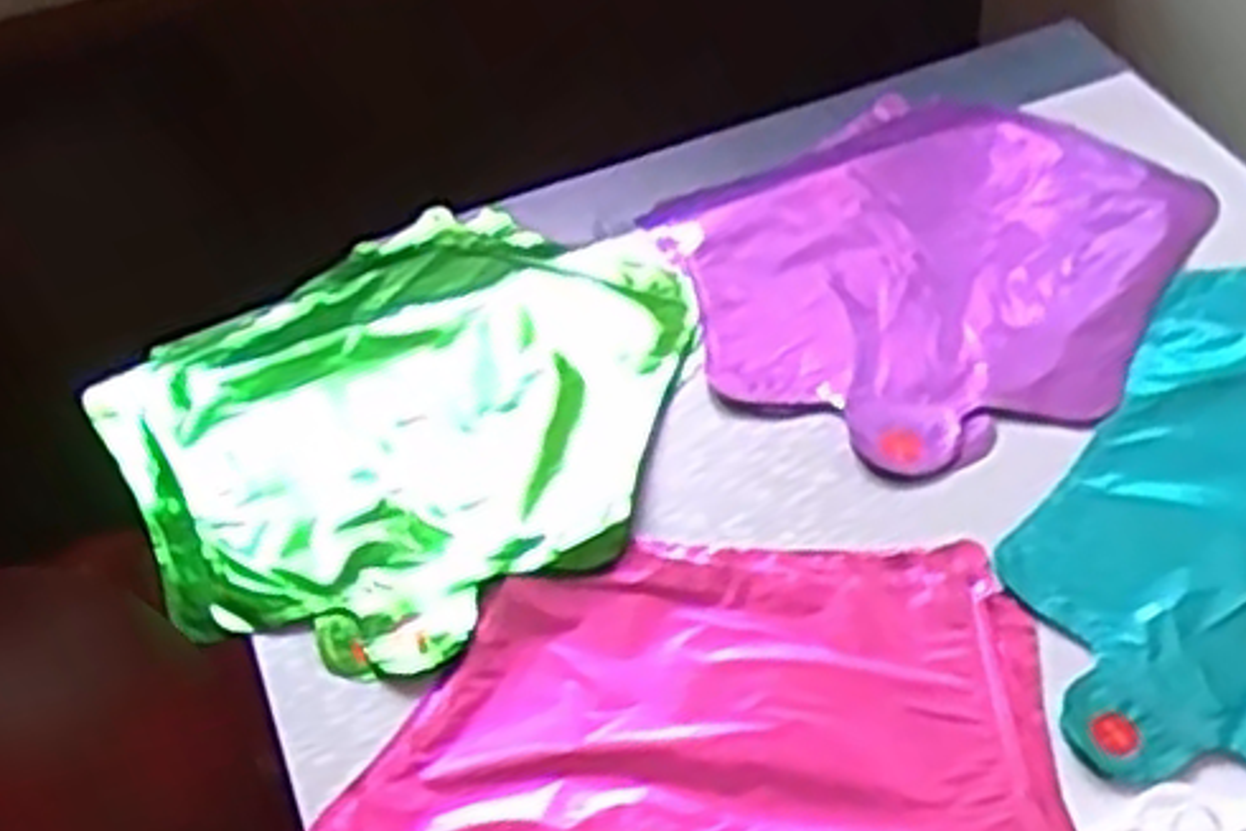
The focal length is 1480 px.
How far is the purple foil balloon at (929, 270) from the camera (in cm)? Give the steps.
Edge pixels: (712, 391), (1214, 196)
Physical span: about 23.7 cm
Apparent span = sqrt((1214 - 712)^2 + (391 - 196)^2) = 539 px
Depth = focal length * physical span / apparent span = 1480 * 23.7 / 539 = 65.1 cm
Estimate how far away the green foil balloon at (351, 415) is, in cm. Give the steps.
Edge pixels: (159, 575), (696, 301)
Physical span: about 25.4 cm
Apparent span = sqrt((696 - 159)^2 + (575 - 301)^2) = 603 px
Depth = focal length * physical span / apparent span = 1480 * 25.4 / 603 = 62.3 cm
